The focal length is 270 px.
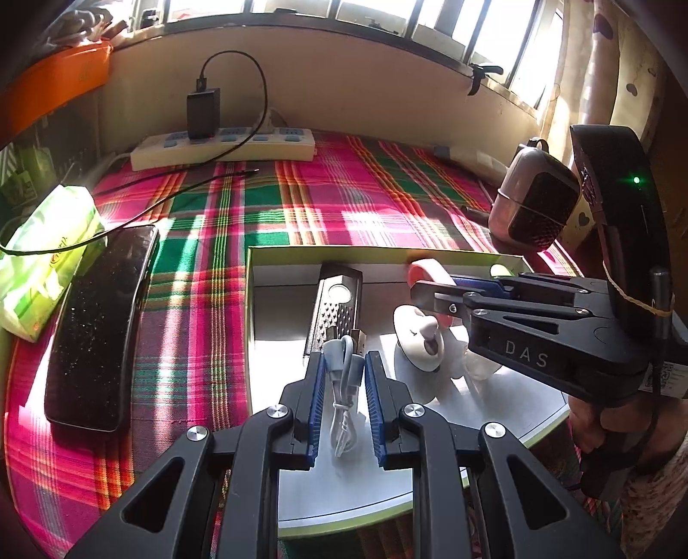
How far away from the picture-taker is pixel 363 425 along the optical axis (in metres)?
0.13

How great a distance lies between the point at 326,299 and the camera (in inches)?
5.89

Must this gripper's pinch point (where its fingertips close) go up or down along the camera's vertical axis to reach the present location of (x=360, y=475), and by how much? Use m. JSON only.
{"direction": "down", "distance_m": 0.058}

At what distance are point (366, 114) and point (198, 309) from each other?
0.44 metres

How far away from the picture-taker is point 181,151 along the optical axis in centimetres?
25.3

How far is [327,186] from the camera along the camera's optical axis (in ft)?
0.90

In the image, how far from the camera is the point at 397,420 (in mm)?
77

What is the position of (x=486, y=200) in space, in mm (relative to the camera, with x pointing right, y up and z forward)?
(239, 155, 380)

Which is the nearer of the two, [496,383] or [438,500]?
[438,500]

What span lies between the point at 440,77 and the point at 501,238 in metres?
0.35

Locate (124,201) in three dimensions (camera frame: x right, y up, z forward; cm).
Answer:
(-24.0, 10.0, 20.3)

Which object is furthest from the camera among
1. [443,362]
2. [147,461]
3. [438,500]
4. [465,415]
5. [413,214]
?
[413,214]

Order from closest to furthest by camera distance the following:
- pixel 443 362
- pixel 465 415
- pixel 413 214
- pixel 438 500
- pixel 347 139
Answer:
pixel 438 500, pixel 465 415, pixel 443 362, pixel 413 214, pixel 347 139

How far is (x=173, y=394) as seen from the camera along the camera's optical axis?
0.12 metres

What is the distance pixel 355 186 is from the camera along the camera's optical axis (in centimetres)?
29.3

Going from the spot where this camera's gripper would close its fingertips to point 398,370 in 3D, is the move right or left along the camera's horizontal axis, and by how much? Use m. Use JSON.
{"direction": "right", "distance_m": 0.034}

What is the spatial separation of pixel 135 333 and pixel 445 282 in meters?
0.20

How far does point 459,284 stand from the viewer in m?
0.17

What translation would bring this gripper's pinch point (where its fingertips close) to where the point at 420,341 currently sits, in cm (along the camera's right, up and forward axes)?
(4.3, 0.7, 1.2)

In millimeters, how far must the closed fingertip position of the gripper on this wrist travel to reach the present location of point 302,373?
26

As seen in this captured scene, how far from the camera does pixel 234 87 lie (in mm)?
302

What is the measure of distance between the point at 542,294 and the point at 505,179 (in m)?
0.19

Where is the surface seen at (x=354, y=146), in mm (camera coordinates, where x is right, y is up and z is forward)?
(18, 240, 391)

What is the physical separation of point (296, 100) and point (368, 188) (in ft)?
0.76

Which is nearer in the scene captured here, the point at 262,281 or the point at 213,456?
the point at 213,456

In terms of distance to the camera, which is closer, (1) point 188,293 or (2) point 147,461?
(2) point 147,461

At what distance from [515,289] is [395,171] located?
0.899ft
